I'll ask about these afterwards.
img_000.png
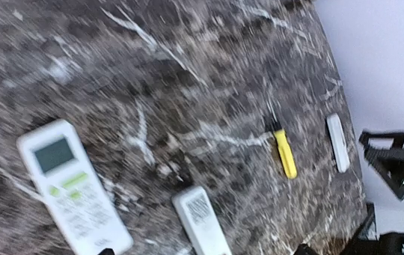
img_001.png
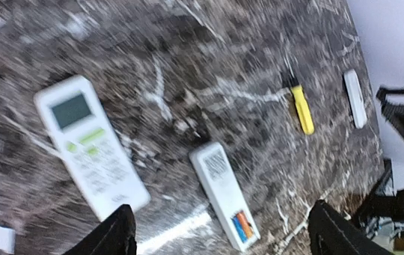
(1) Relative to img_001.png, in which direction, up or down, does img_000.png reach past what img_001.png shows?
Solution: up
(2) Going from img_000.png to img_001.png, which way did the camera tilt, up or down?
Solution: down
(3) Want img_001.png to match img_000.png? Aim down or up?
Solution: up
